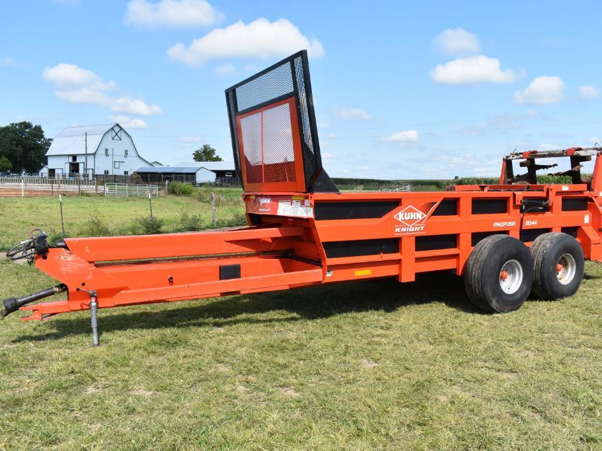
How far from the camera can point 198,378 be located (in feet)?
13.6

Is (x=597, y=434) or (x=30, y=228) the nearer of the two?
(x=597, y=434)

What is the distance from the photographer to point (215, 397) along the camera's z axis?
12.5 feet

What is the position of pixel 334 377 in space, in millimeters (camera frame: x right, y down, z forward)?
(267, 1226, 4167)

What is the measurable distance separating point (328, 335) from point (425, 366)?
116cm

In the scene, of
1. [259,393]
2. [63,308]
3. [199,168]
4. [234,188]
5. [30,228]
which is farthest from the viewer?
[199,168]

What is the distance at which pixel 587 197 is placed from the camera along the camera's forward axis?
7351 mm

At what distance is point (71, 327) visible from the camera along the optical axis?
5.49m

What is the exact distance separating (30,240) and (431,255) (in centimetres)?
417

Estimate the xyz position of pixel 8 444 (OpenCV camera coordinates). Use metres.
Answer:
(-1.79, 1.34, 3.21)

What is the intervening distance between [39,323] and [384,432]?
13.5ft

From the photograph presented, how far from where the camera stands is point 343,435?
3.25 meters

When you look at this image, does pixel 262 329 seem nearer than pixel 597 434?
No

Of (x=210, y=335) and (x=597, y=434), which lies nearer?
(x=597, y=434)

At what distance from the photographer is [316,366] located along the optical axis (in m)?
4.38

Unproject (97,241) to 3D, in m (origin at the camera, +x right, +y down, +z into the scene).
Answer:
(-1.99, 0.16, 5.11)

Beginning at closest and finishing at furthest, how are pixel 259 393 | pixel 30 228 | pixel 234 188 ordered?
1. pixel 259 393
2. pixel 30 228
3. pixel 234 188

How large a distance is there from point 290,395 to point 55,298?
4485 mm

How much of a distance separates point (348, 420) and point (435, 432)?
1.84 feet

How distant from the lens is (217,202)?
87.9 ft

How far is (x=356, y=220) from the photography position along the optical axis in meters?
5.50

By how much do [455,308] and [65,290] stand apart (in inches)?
172

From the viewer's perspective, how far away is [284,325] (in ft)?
18.2
